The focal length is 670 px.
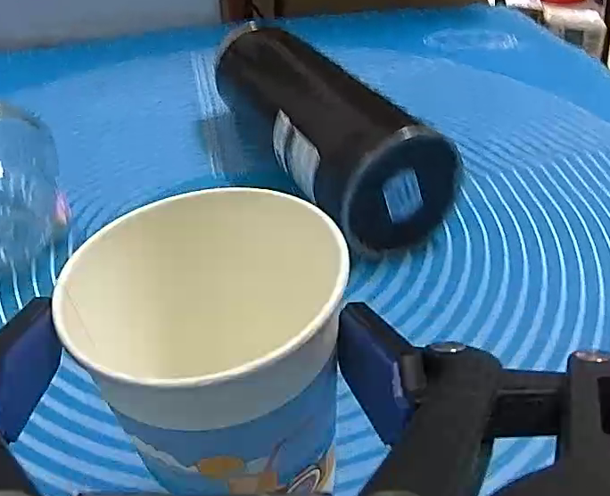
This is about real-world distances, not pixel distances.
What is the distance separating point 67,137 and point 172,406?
0.352 metres

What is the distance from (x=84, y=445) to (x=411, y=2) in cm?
60.8

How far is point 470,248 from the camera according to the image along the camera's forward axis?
1.085 ft

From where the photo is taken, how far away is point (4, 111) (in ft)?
0.999

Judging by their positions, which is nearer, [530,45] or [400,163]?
[400,163]

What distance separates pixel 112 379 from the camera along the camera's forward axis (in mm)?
125

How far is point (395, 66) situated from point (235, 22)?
19.9cm

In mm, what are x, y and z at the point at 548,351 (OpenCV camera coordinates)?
(105, 46, 271)

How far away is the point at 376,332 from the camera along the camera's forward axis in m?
0.129

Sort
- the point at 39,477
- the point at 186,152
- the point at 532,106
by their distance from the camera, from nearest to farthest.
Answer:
the point at 39,477 → the point at 186,152 → the point at 532,106

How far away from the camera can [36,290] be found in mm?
303

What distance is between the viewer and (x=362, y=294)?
1.000ft

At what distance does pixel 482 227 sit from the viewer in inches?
13.50

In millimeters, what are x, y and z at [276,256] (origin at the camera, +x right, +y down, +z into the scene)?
(-7, 2, 169)

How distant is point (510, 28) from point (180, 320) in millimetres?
536

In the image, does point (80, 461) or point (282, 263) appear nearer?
point (282, 263)

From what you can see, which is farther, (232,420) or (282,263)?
(282,263)

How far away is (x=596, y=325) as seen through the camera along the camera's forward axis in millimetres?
282

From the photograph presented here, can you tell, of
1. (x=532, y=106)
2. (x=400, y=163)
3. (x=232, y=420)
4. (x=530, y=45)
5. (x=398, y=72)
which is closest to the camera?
(x=232, y=420)

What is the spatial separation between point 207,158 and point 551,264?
0.213 metres

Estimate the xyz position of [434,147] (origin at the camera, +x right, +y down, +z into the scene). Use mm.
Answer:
(60, -45, 301)

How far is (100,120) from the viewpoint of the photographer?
45.3 centimetres

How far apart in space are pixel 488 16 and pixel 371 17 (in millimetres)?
121
